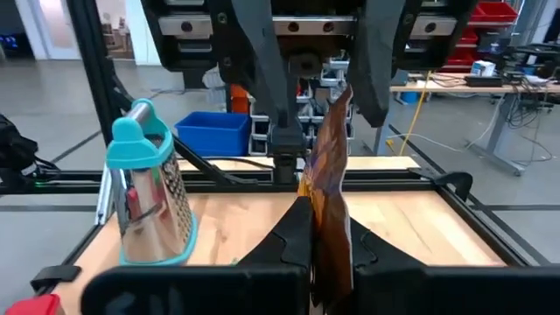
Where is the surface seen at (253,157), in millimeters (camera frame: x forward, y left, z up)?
(805, 79, 4)

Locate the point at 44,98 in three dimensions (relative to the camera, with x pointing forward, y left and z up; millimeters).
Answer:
(4085, 3453, 887)

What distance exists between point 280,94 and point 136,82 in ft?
17.543

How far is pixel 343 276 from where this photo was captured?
0.067 metres

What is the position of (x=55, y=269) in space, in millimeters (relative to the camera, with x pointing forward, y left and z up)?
(435, 350, -172)

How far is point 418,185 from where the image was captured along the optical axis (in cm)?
66.7

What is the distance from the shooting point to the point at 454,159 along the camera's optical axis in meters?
2.639

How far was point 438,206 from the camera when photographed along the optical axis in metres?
0.615

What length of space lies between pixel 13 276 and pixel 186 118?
4.941 feet

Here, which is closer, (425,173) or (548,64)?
(425,173)

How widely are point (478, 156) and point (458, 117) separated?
4.128ft

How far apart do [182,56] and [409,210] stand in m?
0.568

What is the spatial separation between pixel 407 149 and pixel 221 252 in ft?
9.005

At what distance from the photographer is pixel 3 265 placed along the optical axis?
1.439 metres

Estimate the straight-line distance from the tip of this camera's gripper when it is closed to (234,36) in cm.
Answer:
10.0

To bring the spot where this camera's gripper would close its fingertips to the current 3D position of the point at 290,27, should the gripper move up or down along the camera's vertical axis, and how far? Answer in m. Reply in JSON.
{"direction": "up", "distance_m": 0.094}

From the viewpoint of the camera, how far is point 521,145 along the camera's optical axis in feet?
9.653

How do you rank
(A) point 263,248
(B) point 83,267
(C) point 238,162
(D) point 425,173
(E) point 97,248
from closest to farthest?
(A) point 263,248 → (B) point 83,267 → (E) point 97,248 → (D) point 425,173 → (C) point 238,162

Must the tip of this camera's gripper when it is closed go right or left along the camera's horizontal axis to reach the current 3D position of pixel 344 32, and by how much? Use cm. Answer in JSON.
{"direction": "right", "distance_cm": 2.6}

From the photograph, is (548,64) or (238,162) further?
(548,64)

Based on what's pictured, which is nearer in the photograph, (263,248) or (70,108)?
(263,248)

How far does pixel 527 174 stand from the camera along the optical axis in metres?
2.400

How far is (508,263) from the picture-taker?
0.467m

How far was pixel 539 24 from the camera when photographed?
402.0 centimetres

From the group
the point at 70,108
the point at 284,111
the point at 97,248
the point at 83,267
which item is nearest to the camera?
the point at 284,111

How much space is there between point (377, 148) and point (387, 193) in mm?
2052

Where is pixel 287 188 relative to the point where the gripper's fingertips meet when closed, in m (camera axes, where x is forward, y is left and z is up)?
(0.546, -0.004, -0.049)
